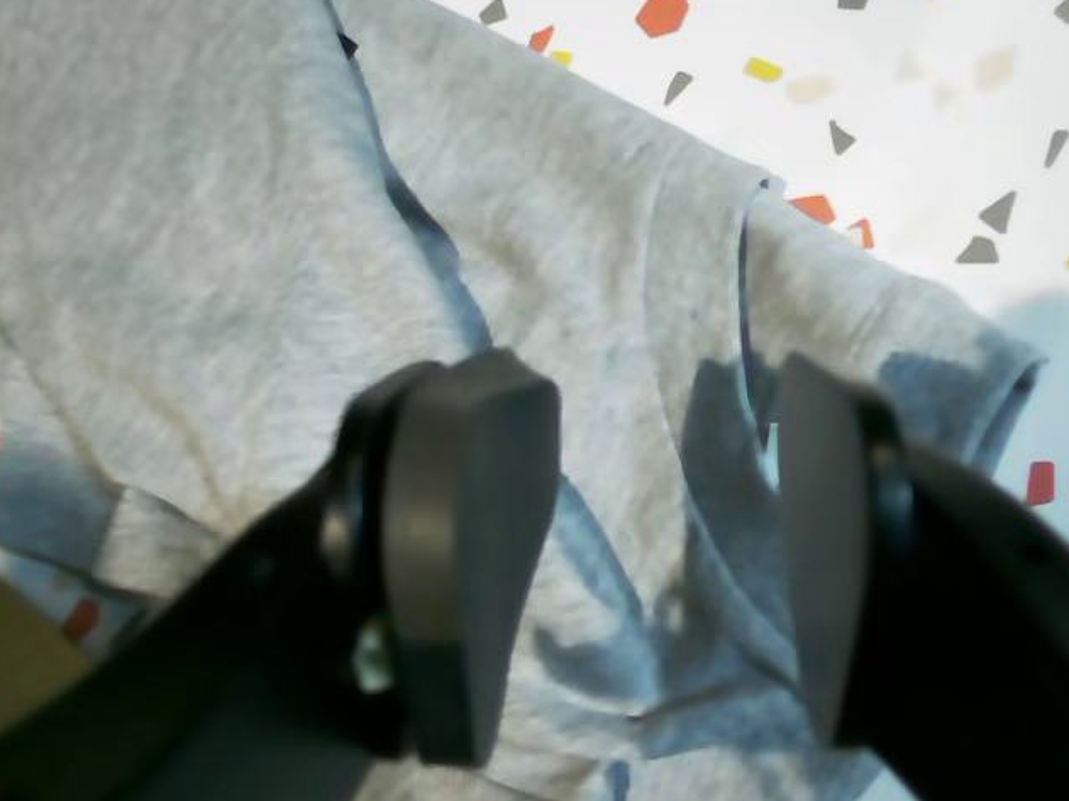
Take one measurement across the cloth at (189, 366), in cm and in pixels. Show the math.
Real span ≈ 17.7 cm
Edge pixels: (31, 554), (477, 26)
Apparent span = √((477 - 31)² + (554 - 26)²) = 691 px
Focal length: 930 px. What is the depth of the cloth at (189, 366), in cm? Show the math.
Distance from the camera = focal length × real span / apparent span = 930 × 17.7 / 691 = 23.8 cm
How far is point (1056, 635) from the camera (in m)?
0.07
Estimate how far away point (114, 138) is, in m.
0.25
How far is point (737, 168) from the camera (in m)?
0.21
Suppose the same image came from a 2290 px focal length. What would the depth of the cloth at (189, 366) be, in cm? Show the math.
Distance from the camera = focal length × real span / apparent span = 2290 × 17.7 / 691 = 58.7 cm
